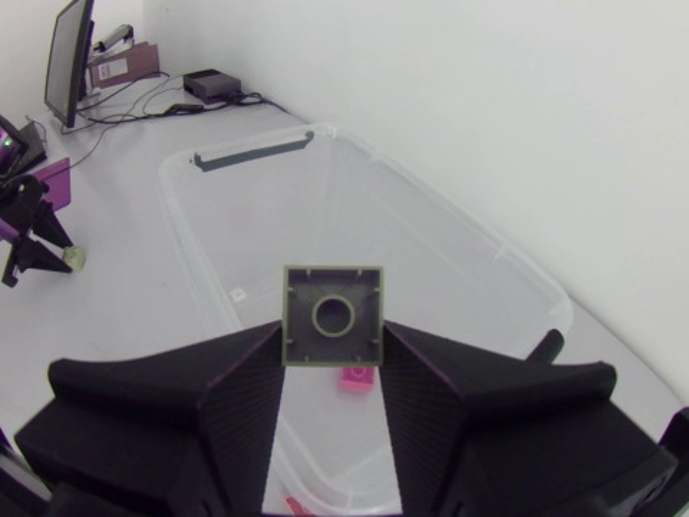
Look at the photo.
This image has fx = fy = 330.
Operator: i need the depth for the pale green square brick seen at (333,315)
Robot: Around 10 centimetres.
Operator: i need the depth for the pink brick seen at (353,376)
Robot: Around 30 centimetres.
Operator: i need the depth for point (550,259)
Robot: Around 45 centimetres.
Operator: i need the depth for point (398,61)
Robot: Around 49 centimetres.
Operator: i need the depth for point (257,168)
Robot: Around 30 centimetres.
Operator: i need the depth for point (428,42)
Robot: Around 43 centimetres.
